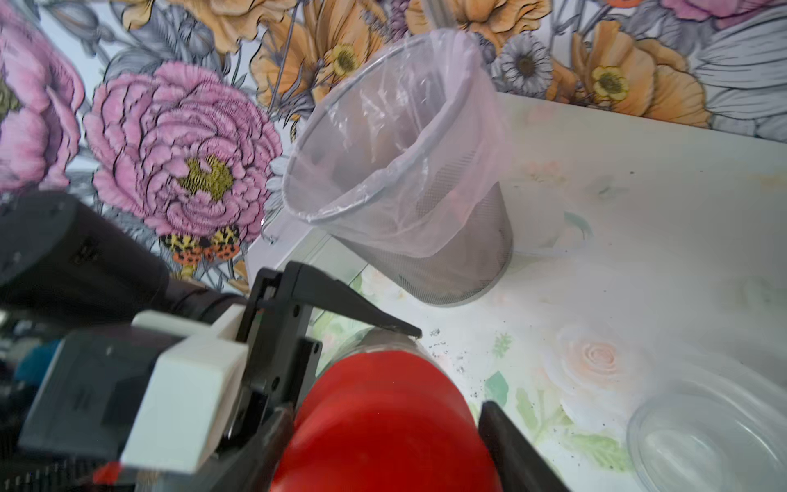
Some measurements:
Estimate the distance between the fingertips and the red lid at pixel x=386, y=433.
26 mm.
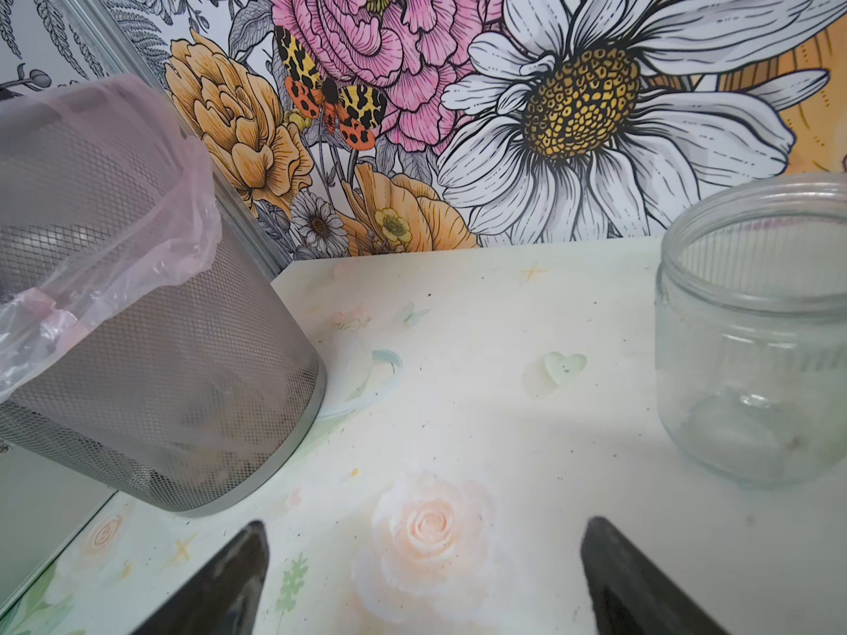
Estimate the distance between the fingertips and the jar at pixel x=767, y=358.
133 mm.
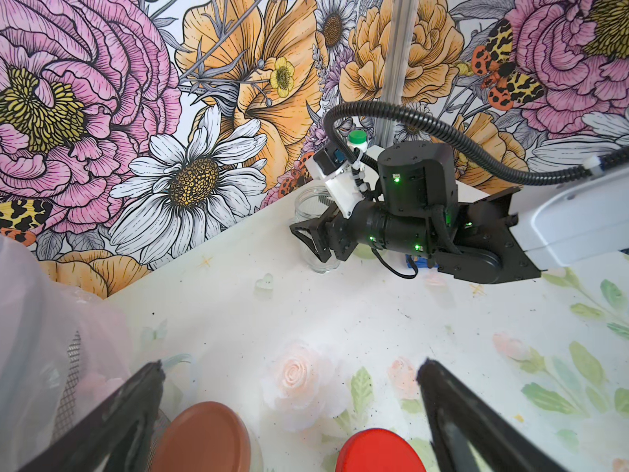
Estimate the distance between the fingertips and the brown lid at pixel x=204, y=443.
204 mm.
